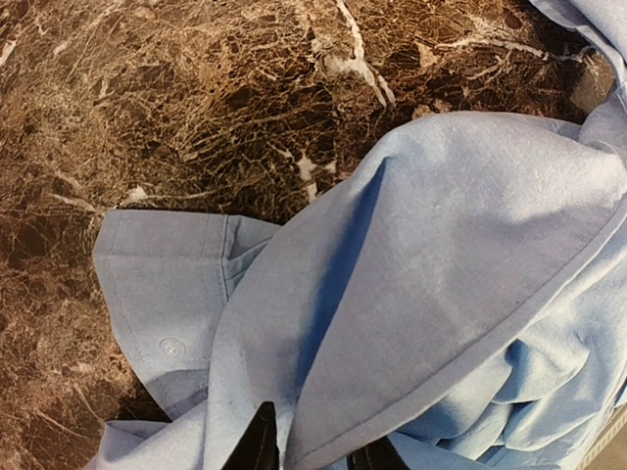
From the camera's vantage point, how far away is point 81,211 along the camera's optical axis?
5.34 inches

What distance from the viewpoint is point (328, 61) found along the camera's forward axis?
14.6 cm

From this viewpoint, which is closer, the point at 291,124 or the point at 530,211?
the point at 530,211

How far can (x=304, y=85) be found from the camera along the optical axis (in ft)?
0.479

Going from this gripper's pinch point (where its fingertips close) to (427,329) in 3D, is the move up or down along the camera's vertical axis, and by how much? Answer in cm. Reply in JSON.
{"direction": "up", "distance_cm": 3.2}

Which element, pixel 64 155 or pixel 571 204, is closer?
pixel 571 204

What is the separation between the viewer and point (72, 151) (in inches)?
5.16

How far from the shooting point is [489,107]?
0.163 meters

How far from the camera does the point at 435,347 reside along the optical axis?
7.1cm

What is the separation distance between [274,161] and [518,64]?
16.8 cm

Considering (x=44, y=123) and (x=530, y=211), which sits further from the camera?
(x=44, y=123)

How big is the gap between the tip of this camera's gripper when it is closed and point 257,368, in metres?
0.029

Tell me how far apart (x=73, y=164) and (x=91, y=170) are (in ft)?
0.036

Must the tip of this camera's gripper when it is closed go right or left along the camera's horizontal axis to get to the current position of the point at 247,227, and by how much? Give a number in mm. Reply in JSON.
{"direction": "left", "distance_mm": 27}

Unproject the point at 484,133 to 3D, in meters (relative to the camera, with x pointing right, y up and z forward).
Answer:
(0.056, 0.032, 0.092)

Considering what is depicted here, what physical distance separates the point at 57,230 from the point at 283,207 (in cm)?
11.4

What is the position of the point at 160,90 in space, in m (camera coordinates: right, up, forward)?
(-0.067, 0.067, 0.135)

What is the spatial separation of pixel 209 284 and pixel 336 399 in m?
0.074

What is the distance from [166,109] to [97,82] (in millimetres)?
41

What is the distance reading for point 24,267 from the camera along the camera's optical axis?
0.133m

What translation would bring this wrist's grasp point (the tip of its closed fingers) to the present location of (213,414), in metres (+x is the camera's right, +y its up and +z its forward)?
(-0.040, -0.019, 0.028)

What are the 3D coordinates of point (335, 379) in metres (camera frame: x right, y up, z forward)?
(0.008, -0.035, 0.078)

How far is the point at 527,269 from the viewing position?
0.240ft

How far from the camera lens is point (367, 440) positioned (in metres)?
0.067
